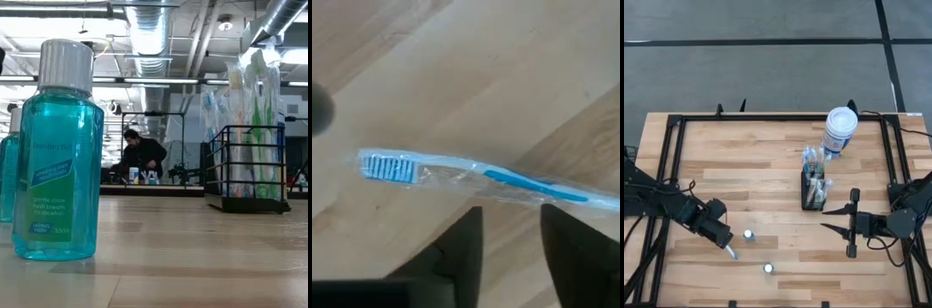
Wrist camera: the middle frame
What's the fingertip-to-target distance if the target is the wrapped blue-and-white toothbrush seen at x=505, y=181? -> Estimated at 0.048 m.
